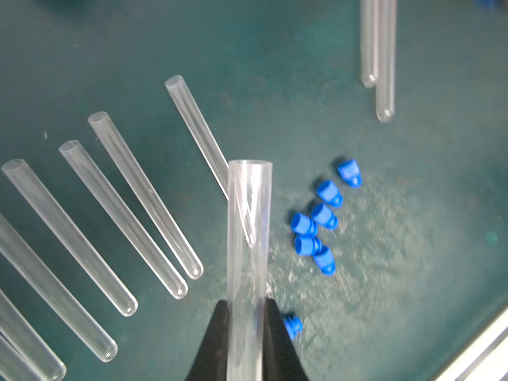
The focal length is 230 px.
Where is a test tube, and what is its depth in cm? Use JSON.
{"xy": [16, 169], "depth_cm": 18.8}
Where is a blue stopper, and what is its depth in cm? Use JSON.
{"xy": [322, 214], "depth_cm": 19.0}
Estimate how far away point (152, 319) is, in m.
0.193
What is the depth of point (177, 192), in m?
0.194
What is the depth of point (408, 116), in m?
0.204
